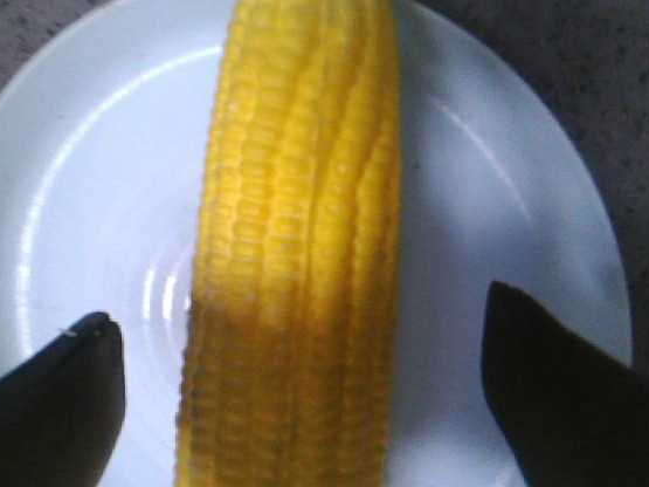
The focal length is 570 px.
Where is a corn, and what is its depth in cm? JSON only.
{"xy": [284, 405], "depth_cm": 10.9}
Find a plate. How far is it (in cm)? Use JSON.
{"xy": [69, 218], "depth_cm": 17.5}
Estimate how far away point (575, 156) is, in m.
0.133
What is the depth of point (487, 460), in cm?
15.3
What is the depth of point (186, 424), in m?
0.115
